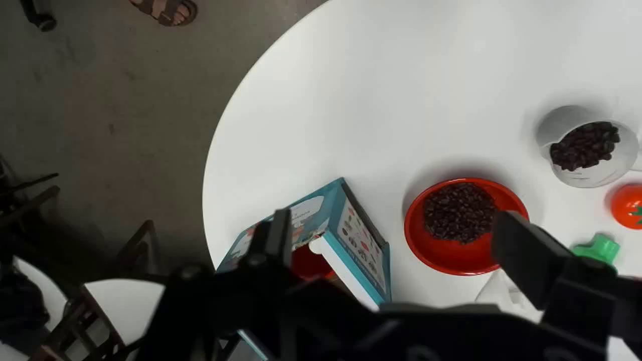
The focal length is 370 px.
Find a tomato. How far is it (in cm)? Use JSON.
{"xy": [628, 206], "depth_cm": 47.4}
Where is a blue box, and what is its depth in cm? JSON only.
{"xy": [361, 240], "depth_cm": 51.8}
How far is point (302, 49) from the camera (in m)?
0.51
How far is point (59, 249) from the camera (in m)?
2.05
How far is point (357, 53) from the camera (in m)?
0.50
